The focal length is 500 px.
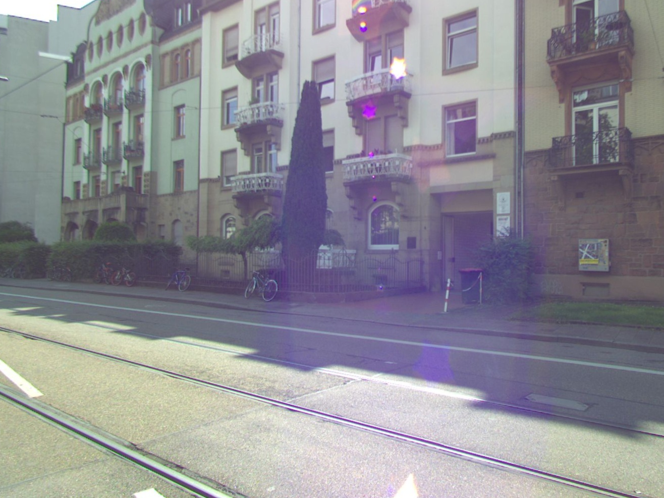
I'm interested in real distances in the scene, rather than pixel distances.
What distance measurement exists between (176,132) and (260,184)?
11153mm

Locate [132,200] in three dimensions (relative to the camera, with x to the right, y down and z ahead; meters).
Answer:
(-12.62, -3.06, 33.20)

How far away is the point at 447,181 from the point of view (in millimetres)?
19309

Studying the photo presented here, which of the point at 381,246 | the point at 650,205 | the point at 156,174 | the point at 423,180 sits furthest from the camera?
the point at 156,174

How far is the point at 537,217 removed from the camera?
1714 centimetres

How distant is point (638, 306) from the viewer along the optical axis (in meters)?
12.9

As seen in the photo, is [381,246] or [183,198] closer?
[381,246]

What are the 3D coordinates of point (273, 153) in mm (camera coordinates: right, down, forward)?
(-2976, -4823, 26407)

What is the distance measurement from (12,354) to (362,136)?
54.9 ft

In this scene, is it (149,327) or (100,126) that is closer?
(149,327)

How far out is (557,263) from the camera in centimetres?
1663

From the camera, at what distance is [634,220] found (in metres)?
15.1

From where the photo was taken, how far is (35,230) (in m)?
48.9

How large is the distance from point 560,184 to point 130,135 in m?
29.8

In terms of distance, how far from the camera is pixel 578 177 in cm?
1618

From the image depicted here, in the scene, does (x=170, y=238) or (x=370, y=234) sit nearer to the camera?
(x=370, y=234)

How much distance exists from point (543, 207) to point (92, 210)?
3013 cm

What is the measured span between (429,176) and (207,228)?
15.2 m

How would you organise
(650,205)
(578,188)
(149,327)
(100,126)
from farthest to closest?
(100,126)
(578,188)
(650,205)
(149,327)

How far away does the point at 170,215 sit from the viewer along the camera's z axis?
33.1 metres

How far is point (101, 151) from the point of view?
38.7 metres

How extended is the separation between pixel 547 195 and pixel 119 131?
31479mm

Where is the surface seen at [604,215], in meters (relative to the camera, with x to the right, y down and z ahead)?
(8.83, -1.04, 15.65)
